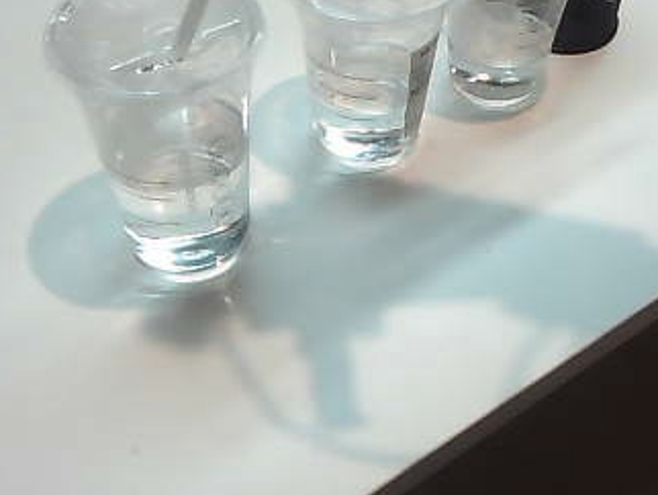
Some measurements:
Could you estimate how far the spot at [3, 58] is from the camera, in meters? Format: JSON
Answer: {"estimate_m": 0.624}
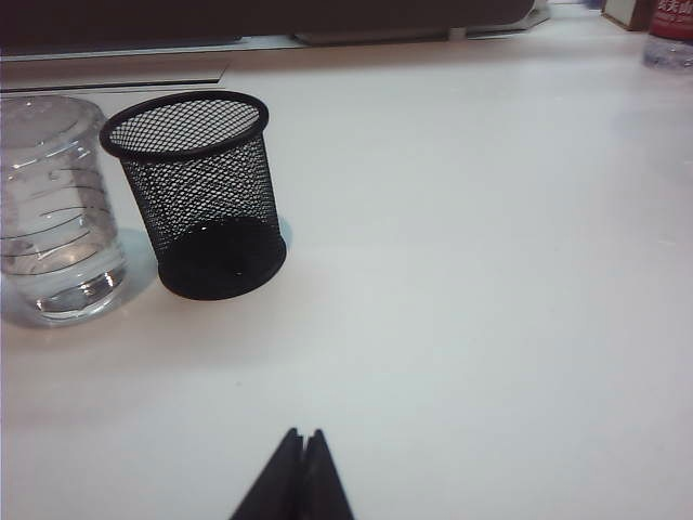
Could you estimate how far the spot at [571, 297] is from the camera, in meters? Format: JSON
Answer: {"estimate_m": 0.293}
